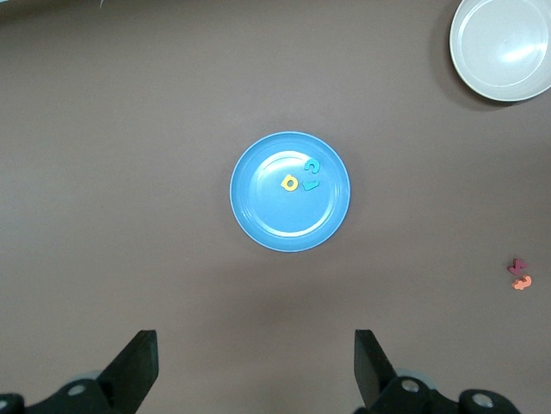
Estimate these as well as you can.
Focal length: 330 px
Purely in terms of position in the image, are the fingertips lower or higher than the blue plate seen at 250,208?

lower

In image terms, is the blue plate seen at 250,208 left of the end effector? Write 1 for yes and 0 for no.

1

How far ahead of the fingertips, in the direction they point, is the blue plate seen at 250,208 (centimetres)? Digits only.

40.5

